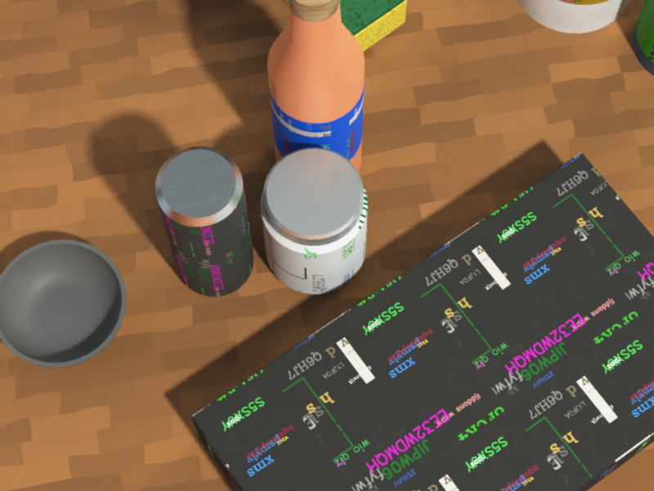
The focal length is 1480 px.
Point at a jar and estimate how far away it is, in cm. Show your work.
Location: (314, 220)
Opposite edges: (262, 220), (366, 220)
Size in pixels = 366 - 262 = 104 px
Physical size ≈ 6.6 cm
Distance = focal length · physical size / size in pixels = 1480 · 6.6 / 104 = 93.9 cm
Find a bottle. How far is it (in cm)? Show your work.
Location: (316, 83)
Opposite edges: (269, 85), (363, 85)
Size in pixels = 363 - 269 = 94 px
Physical size ≈ 5.8 cm
Distance = focal length · physical size / size in pixels = 1480 · 5.8 / 94 = 91.3 cm
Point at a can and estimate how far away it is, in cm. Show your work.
Location: (206, 220)
Opposite edges: (166, 229), (247, 213)
Size in pixels = √((247 - 166)² + (229 - 213)²) = 83 px
Physical size ≈ 5.1 cm
Distance = focal length · physical size / size in pixels = 1480 · 5.1 / 83 = 90.9 cm
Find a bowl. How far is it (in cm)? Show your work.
Location: (60, 304)
Opposite edges: (63, 240), (63, 367)
Size in pixels = 367 - 240 = 127 px
Physical size ≈ 8.8 cm
Distance = focal length · physical size / size in pixels = 1480 · 8.8 / 127 = 102.6 cm
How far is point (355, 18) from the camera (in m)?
1.038
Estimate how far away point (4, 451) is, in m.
0.967
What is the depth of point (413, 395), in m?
0.926
